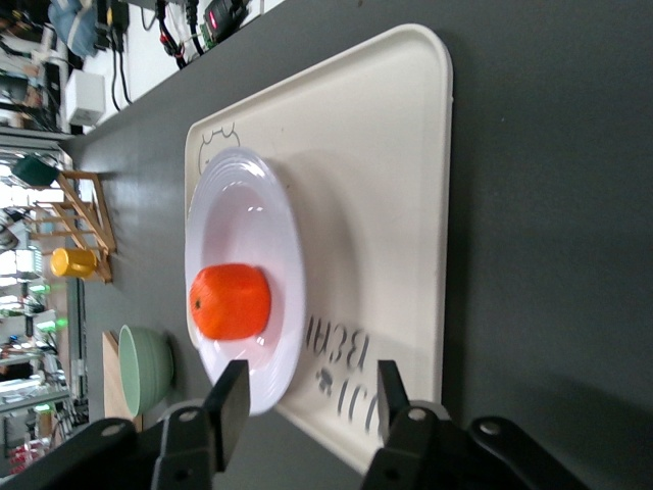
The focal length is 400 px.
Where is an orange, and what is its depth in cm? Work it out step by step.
Pixel: (230, 300)
Endpoints: (189, 301), (270, 301)
Apparent span = 270 - 189 = 81 px
Physical span ≈ 6.8 cm
Depth = focal length · physical span / apparent span = 400 · 6.8 / 81 = 33.6 cm
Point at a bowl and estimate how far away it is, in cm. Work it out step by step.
Pixel: (144, 349)
Endpoints: (142, 328), (150, 407)
Apparent span = √((150 - 142)² + (407 - 328)²) = 79 px
Physical span ≈ 11.4 cm
Depth = focal length · physical span / apparent span = 400 · 11.4 / 79 = 57.7 cm
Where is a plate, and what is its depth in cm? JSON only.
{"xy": [241, 218], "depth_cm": 38.1}
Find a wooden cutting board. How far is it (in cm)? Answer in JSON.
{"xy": [114, 398], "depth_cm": 90.9}
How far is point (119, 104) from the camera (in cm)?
86.8
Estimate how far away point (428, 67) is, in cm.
21.6
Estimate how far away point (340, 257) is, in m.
0.277
